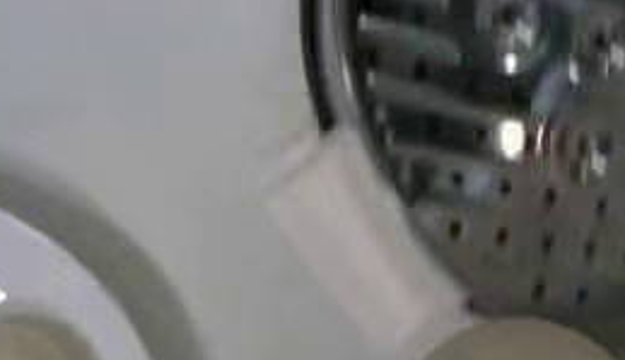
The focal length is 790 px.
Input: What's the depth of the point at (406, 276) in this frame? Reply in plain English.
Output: The point at (406, 276) sits about 307mm away.
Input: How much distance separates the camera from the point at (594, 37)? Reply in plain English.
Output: I'd estimate 377mm.
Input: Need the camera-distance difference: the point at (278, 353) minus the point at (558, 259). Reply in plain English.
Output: 126mm farther.
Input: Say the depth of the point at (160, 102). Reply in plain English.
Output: That's 491mm.
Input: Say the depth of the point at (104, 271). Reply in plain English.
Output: 487mm or so.
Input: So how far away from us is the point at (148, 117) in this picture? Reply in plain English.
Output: It's roughly 490mm from the lens.
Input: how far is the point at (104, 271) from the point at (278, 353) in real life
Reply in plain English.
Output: ~112mm
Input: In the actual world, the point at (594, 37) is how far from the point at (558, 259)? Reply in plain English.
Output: 110mm
